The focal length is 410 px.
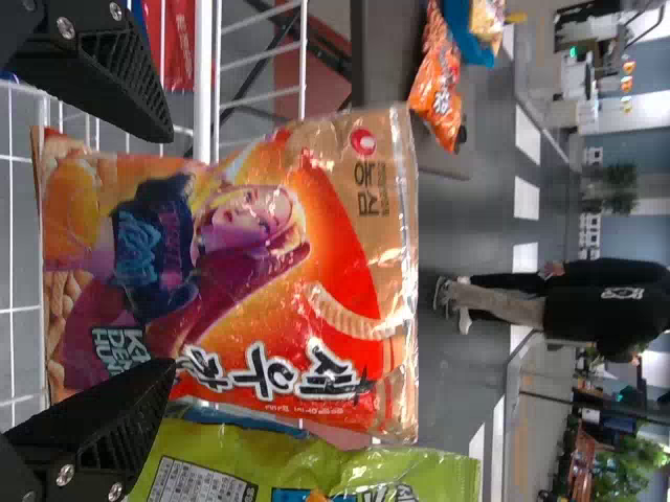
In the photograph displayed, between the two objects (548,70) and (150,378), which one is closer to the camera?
(150,378)

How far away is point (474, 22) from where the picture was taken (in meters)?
1.108

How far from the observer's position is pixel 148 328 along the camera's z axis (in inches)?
8.04

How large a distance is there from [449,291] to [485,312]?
34.5 centimetres

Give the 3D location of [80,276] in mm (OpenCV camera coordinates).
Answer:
(-133, 14, 210)

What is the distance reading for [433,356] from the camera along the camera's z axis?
10.678ft

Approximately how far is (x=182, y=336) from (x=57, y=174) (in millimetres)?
108

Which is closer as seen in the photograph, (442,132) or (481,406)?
(442,132)

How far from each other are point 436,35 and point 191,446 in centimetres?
106.4

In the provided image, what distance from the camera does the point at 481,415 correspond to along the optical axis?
14.160ft

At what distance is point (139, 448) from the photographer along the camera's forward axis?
5.29 inches

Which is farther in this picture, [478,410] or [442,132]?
[478,410]

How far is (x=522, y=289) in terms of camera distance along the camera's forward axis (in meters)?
3.097

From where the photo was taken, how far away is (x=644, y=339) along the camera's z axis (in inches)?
93.58

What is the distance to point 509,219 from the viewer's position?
5.104m

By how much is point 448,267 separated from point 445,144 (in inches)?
99.28

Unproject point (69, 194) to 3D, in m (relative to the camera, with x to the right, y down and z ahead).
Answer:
(-0.138, -0.028, 0.209)

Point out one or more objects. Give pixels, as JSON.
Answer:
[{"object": "orange-and-gold shiny snack bag", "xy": [241, 272]}]
